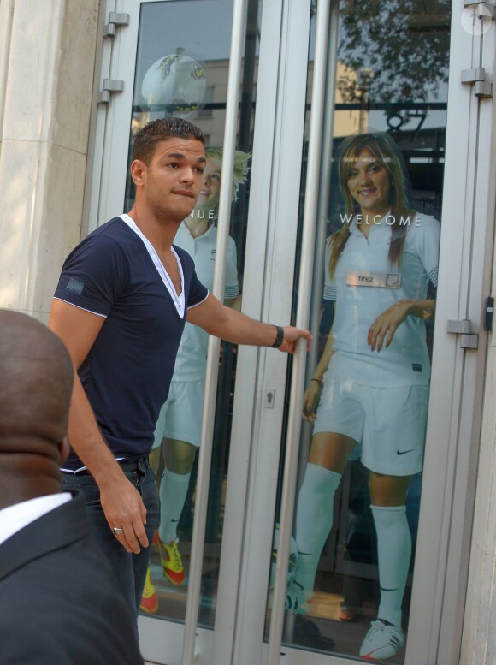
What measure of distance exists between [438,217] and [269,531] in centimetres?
153

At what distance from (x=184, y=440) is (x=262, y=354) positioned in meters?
0.56

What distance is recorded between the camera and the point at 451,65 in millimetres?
3492

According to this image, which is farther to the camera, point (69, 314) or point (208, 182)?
point (208, 182)

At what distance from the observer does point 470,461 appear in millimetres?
3344

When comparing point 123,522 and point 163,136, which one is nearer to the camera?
point 123,522

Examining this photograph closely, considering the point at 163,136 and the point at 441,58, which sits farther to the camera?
the point at 441,58

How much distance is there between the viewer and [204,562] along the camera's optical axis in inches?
148

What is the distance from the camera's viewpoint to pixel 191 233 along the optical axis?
3.91 meters

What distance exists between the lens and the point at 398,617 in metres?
3.49

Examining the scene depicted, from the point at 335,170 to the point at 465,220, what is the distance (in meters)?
0.62

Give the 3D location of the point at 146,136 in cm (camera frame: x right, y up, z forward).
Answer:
(-37, 71, 299)

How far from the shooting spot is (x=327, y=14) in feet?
11.5

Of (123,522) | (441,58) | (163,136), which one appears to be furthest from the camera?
(441,58)

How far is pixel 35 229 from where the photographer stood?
3854mm

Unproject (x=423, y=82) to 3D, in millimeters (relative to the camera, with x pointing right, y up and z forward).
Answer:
(756, 1074, 3564)

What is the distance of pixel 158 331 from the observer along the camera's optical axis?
8.84ft

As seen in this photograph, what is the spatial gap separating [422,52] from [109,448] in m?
2.20

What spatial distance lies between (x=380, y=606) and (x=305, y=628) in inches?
13.8

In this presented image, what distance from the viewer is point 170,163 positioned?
2.91 meters

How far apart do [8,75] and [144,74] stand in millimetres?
649

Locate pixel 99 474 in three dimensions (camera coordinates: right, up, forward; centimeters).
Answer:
(-44, -42, 245)

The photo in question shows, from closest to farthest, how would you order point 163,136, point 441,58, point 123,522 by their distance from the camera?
point 123,522, point 163,136, point 441,58
